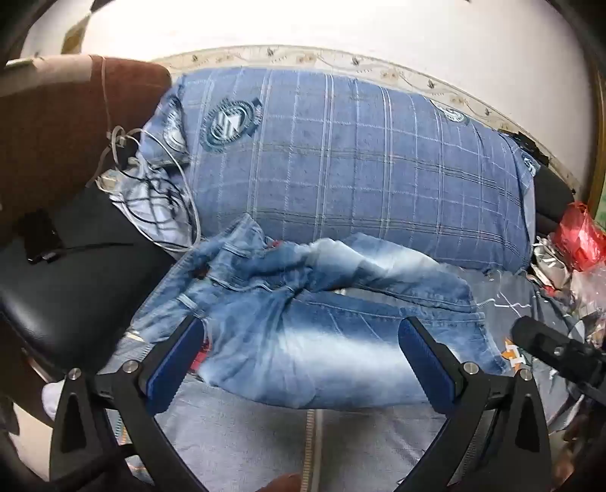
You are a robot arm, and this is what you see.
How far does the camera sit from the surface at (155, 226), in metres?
0.401 metres
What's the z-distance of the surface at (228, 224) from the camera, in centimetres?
52.3 centimetres
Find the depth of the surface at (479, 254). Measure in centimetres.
52.8 centimetres
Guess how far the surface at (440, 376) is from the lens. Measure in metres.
0.065 metres
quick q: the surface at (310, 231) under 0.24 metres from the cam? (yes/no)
no
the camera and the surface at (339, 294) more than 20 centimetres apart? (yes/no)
yes
